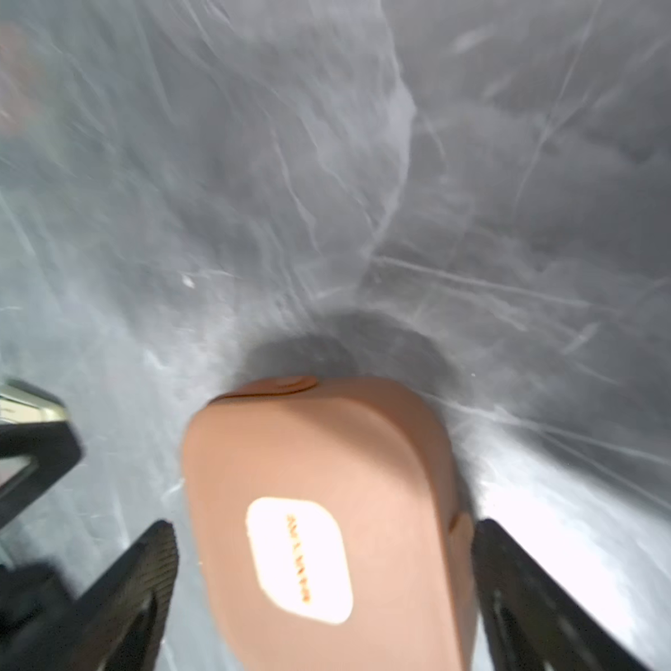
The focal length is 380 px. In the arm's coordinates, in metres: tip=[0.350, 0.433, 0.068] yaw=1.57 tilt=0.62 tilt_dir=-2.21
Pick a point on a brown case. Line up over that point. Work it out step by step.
Brown case: at (329, 524)
Where the gripper would land: (344, 501)
Gap right in the picture ≈ -0.005 m
Gap up in the picture ≈ -0.009 m
Picture right, in the arm's axes = (cos(yaw), sin(yaw)) = (cos(1.57), sin(1.57)) = (0.001, 1.000)
Picture up, in the arm's axes = (-sin(yaw), cos(yaw)) = (-1.000, 0.001)
Move = gap right × picture right + gap up × picture up = -0.005 × (0.001, 1.000) + (-0.009) × (-1.000, 0.001) = (0.009, -0.005) m
Goal = tip + move = (0.350, 0.433) + (0.009, -0.005) = (0.359, 0.428) m
Length of the move = √(0.009² + (-0.005)²) = 0.010 m
Lined up before moving (within 0.02 m)? 0.010 < 0.02, so yes
